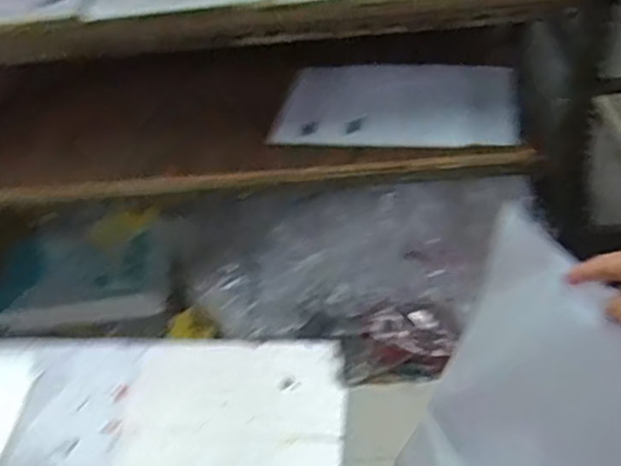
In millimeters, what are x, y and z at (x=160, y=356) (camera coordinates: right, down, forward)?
(-184, 153, 816)

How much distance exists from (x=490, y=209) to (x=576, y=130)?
0.997ft

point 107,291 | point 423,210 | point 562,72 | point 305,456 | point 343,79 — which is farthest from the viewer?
point 107,291

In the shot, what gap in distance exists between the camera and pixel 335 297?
1678mm

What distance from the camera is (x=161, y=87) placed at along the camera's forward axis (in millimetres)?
1218

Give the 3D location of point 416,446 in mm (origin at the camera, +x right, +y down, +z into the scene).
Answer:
(138, 280, 828)

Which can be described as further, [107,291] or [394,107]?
[107,291]

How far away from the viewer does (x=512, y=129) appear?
1.25m

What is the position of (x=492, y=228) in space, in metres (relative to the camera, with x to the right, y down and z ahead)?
(0.422, -0.010, 1.462)

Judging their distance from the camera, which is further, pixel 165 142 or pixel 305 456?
pixel 165 142

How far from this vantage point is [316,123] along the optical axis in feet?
4.27

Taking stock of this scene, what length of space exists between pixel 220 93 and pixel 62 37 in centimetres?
27.9

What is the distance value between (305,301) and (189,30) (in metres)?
0.80

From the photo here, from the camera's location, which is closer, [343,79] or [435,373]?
[343,79]

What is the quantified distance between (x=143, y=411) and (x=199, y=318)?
3.253ft

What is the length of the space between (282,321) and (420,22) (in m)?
0.90

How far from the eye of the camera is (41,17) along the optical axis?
43.86 inches

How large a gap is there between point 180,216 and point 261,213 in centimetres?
24.6

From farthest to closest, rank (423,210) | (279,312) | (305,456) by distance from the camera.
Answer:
(279,312)
(423,210)
(305,456)

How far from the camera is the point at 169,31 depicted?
3.702 feet

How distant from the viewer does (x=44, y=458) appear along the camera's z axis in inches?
29.36

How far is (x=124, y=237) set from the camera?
198.4 cm

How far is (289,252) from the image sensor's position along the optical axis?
170.7 centimetres
